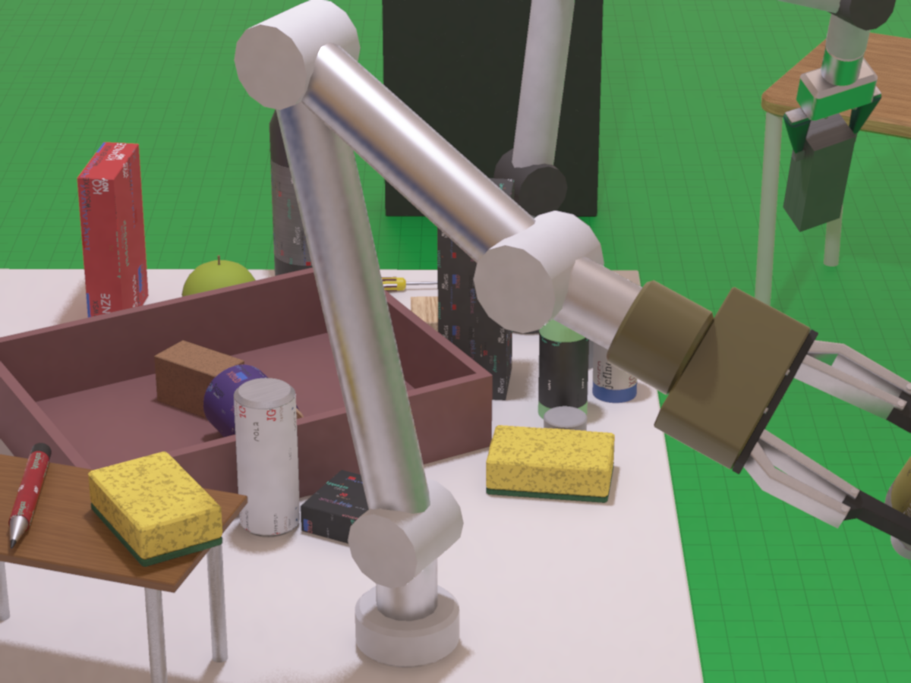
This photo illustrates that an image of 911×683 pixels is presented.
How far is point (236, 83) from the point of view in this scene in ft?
17.390

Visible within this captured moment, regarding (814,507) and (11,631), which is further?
(11,631)

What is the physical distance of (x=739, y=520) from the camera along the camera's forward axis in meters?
3.540

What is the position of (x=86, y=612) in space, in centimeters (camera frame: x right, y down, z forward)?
(-30.7, 22.5, 192.6)

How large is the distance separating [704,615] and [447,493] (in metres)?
1.525

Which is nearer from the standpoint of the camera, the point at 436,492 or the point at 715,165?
the point at 436,492

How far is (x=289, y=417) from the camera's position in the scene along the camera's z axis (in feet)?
6.531

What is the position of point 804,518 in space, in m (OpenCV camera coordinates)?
(0.534, 0.271, 3.546)

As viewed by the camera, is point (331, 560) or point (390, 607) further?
point (331, 560)

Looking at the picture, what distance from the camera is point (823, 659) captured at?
3202 mm

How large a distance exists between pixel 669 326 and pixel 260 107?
3.677 metres

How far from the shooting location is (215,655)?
1.857 metres

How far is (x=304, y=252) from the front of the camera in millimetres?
2451

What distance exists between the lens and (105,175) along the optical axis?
91.59 inches

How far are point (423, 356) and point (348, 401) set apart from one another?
1.515 ft

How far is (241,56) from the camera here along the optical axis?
169.9cm

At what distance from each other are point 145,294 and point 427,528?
2.461 ft
